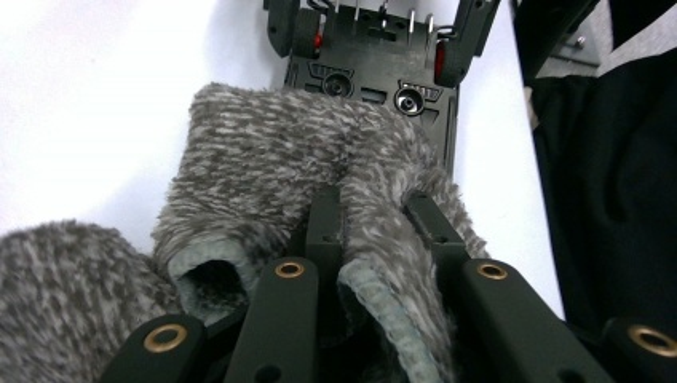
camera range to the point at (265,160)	4 in
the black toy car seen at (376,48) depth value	6 in
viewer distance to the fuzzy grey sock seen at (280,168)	4 in
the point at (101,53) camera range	6 in
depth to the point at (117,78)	6 in
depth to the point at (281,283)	3 in
